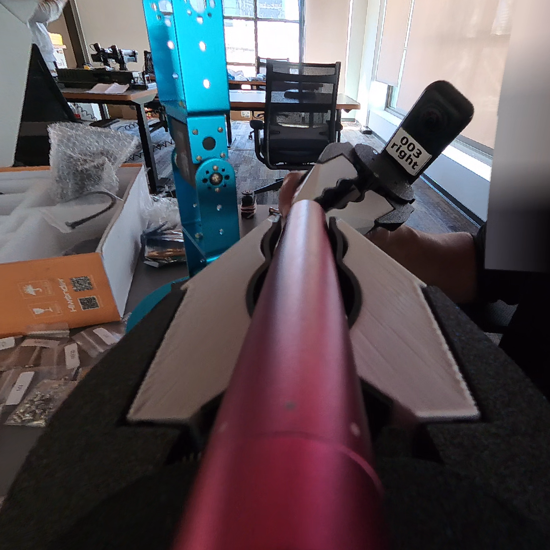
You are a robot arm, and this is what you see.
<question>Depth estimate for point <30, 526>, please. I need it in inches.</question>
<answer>2.2 inches</answer>
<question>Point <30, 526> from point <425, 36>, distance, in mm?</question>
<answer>4254 millimeters</answer>
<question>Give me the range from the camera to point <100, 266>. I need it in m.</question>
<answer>0.356 meters</answer>
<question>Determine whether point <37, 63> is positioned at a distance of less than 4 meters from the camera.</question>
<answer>Yes</answer>
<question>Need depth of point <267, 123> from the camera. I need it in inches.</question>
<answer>83.3 inches</answer>
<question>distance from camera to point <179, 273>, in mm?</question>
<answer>477 millimeters</answer>
